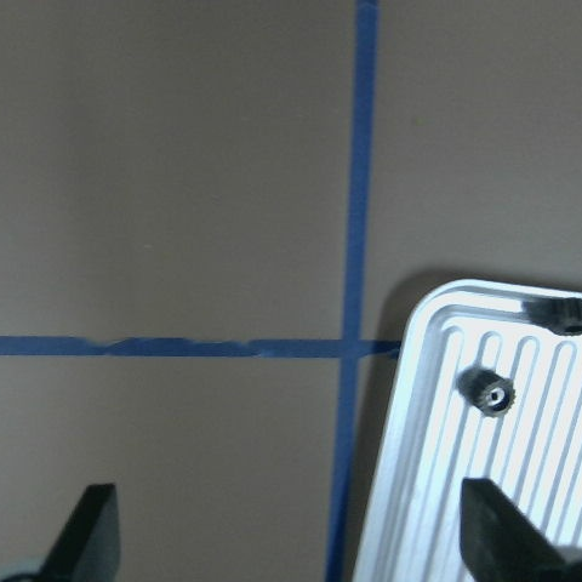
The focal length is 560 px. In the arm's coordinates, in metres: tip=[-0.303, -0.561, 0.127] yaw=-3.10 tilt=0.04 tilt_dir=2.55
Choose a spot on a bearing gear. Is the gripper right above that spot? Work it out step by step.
Bearing gear: pixel (486, 391)
Where the gripper would land: (259, 369)
Gap right in the picture ≈ 0.114 m
Gap up in the picture ≈ -0.011 m
Picture right, in the arm's axes = (cos(yaw), sin(yaw)) = (cos(-3.10), sin(-3.10)) = (-0.999, -0.042)
Picture up, in the arm's axes = (-sin(yaw), cos(yaw)) = (0.042, -0.999)
Move = gap right × picture right + gap up × picture up = 0.114 × (-0.999, -0.042) + (-0.011) × (0.042, -0.999) = (-0.114, 0.006) m
Goal = tip + move = (-0.303, -0.561) + (-0.114, 0.006) = (-0.417, -0.555) m
Length of the move = √((-0.114)² + 0.006²) = 0.114 m
Lined up (within 0.02 m)? 0.114 ≥ 0.02, so no
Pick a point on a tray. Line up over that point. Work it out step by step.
Tray: pixel (423, 486)
Where the gripper would land: (259, 369)
Gap right in the picture ≈ 0.087 m
Gap up in the picture ≈ -0.068 m
Picture right, in the arm's axes = (cos(yaw), sin(yaw)) = (cos(-3.10), sin(-3.10)) = (-0.999, -0.042)
Picture up, in the arm's axes = (-sin(yaw), cos(yaw)) = (0.042, -0.999)
Move = gap right × picture right + gap up × picture up = 0.087 × (-0.999, -0.042) + (-0.068) × (0.042, -0.999) = (-0.090, 0.064) m
Goal = tip + move = (-0.303, -0.561) + (-0.090, 0.064) = (-0.393, -0.497) m
Length of the move = √((-0.090)² + 0.064²) = 0.110 m
Lined up to begin with (within 0.02 m)? 0.110 ≥ 0.02, so no
